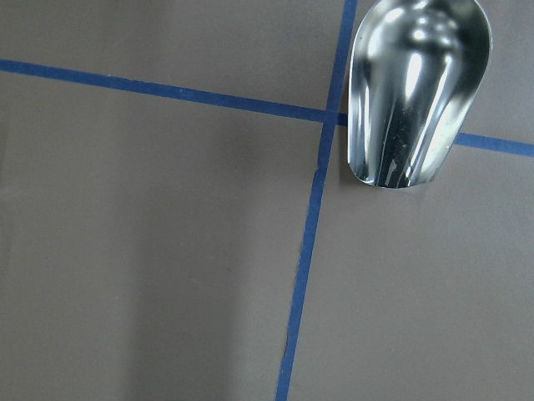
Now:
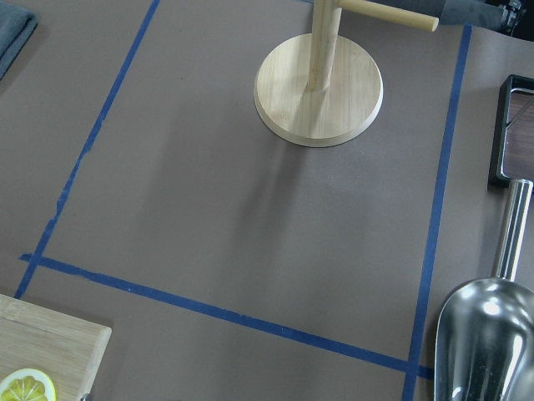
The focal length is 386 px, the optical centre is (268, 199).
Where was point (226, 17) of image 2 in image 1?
out of view
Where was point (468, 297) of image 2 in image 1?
[391, 21]
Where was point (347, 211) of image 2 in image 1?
out of view
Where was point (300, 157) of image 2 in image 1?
out of view
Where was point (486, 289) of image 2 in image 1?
[413, 8]
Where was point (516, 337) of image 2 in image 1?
[445, 61]
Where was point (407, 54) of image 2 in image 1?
out of view
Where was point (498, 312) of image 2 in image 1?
[426, 34]
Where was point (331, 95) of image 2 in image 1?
out of view
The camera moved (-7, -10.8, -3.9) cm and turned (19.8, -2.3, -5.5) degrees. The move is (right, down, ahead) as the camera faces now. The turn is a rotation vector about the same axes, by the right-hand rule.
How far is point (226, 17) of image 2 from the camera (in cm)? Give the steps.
Same point in image 1: out of view, so can't triangulate
Estimated depth ~ 50.6 cm
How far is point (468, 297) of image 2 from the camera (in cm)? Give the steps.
Same point in image 1: (391, 21)
Lens distortion: small
Corrected for the turn = (391, 21) rotated by (-19.8, 2.3, 5.5) degrees = (406, 176)
Parallax in y = 176 - 297 = -121 px
Pixels from centre = 176 - 199 = -23 px
Depth = (focal length * move down - pixels from centre * move ahead) / parallax = (386 * (-10.8) - (-23) * (-3.9)) / (-121) = (-4168.8 - 89.7) / (-121) = -4258.5 / (-121) = 35.2 cm
